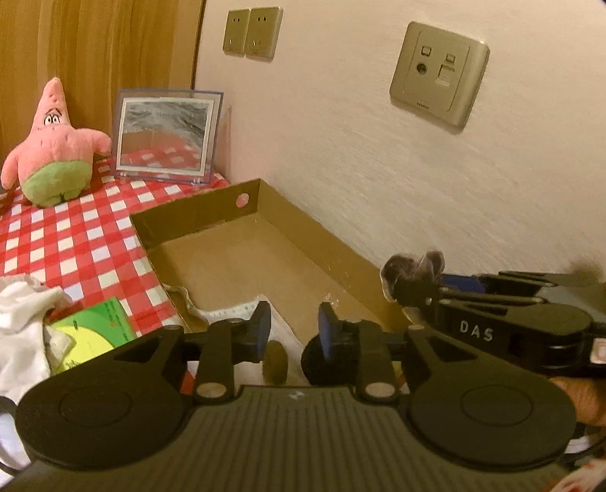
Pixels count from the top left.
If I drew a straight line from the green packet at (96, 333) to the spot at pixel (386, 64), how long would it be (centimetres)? 36.3 cm
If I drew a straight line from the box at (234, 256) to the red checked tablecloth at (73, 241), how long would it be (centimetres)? 26.5 cm
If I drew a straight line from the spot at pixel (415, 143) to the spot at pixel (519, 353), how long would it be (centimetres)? 22.1 cm
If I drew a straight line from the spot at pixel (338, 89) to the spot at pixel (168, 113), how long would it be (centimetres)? 33.1 cm
